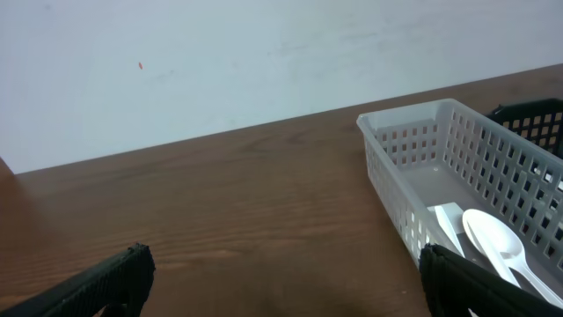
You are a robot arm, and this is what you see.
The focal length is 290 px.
Q1. Which side of the fingers is the black basket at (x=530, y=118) on, and how far over? Answer in a sentence.
A1. Lining my fingers up with the black basket takes a sideways move of 29.5 cm to the right.

Q2. How much further along its pointing direction must the tool tip go to reach the level of the black basket? Answer in a sentence.
A2. The approach-axis offset between the TCP and the black basket is 25.4 cm.

